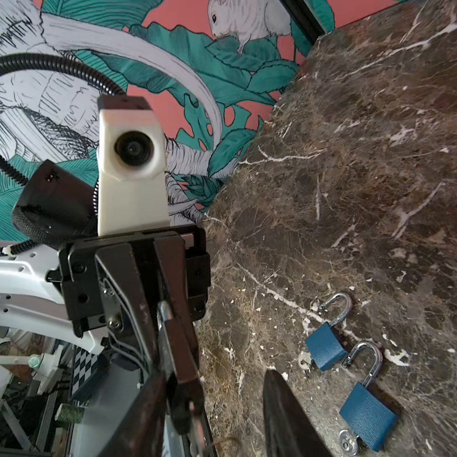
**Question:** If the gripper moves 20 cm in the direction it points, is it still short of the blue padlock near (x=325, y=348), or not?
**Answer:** Nope

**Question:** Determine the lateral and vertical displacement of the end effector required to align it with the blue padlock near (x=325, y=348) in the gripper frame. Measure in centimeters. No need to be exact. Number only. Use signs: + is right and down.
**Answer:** (+13, +14)

